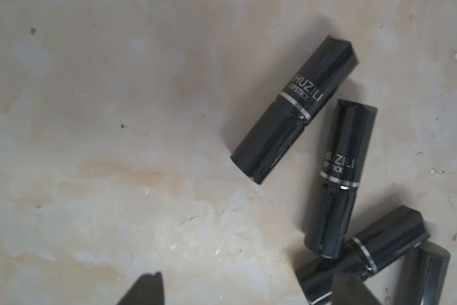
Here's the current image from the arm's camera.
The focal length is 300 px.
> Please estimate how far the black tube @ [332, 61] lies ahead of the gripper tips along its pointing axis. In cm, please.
7.5 cm
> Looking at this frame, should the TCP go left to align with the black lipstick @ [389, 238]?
No
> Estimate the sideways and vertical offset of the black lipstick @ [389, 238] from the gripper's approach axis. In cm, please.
8.0 cm to the right; 4.2 cm down
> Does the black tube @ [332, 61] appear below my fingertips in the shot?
No
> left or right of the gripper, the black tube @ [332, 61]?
Right
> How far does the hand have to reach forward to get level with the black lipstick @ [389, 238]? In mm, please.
54 mm
